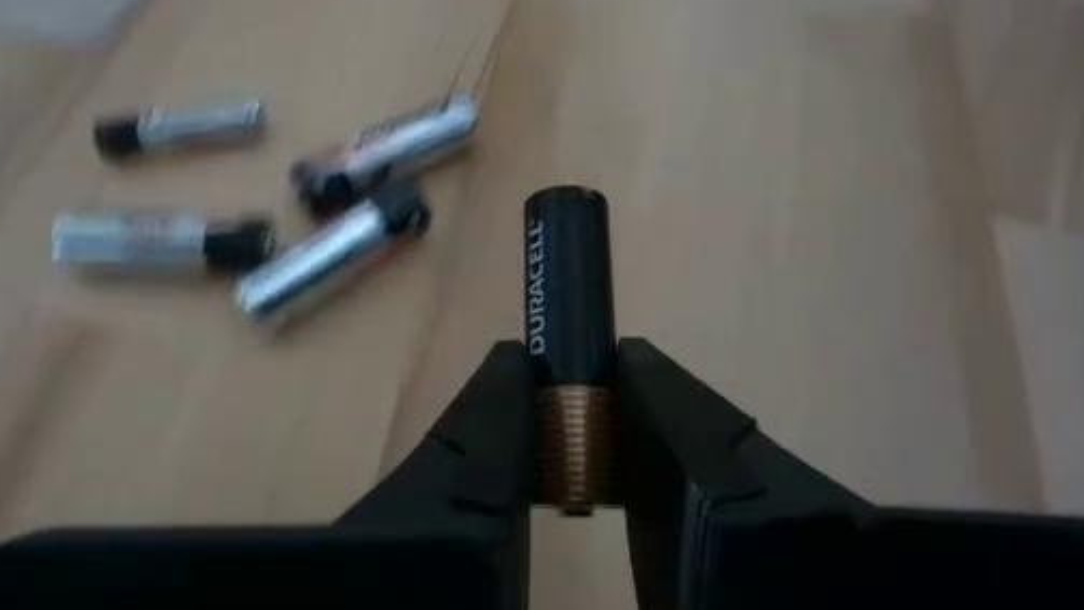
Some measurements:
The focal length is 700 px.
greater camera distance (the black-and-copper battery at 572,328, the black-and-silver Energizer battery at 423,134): The black-and-silver Energizer battery.
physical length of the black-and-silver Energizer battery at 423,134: 5 cm.
